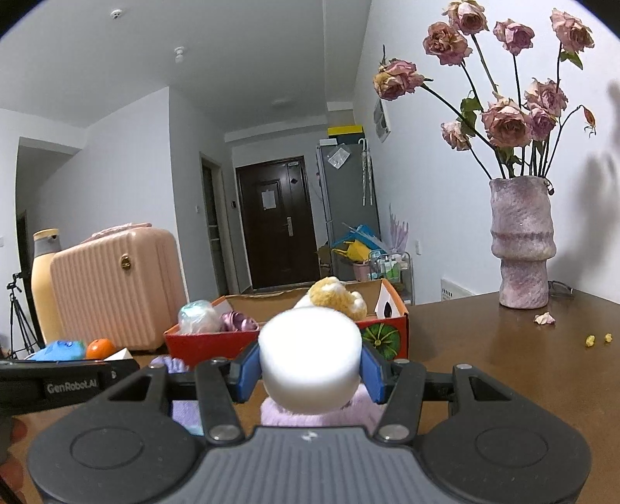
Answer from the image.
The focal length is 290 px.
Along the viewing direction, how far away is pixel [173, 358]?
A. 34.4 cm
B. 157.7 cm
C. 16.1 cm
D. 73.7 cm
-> A
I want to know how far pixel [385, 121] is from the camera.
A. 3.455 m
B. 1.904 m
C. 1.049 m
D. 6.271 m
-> B
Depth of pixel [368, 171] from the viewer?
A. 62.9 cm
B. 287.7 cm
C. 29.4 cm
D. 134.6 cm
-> B
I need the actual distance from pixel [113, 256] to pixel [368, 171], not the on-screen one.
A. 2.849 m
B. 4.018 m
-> A
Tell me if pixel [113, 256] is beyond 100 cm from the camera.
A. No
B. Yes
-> A
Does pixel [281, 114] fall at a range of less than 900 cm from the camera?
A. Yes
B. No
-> A
